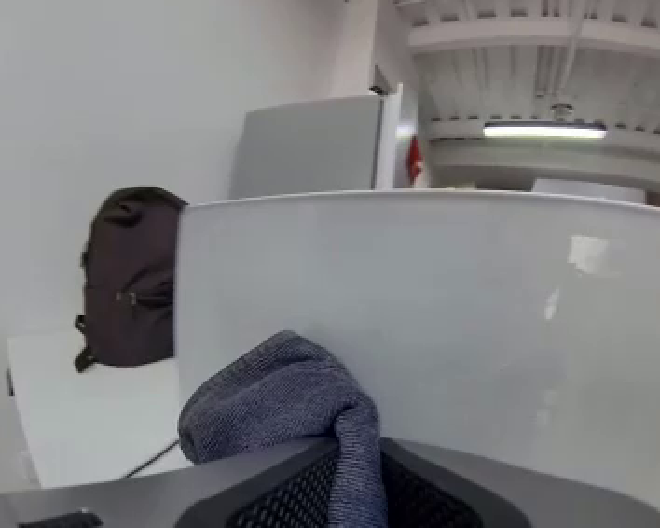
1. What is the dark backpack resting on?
A white surface
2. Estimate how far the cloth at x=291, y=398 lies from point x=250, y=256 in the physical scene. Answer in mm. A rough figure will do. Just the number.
83
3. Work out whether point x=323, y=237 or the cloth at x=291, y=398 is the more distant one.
point x=323, y=237
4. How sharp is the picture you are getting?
Somewhat soft and slightly blurry
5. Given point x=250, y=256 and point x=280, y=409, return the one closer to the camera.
point x=280, y=409
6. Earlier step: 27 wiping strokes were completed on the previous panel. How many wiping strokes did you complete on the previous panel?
27 strokes
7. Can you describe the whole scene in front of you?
My gripper is holding a bluish-grey cloth in front of a large, glossy white panel. A dark backpack rests on a white surface to the left, against a pale wall. In the background there is a grey panel and a white ceiling with a lit fixture.
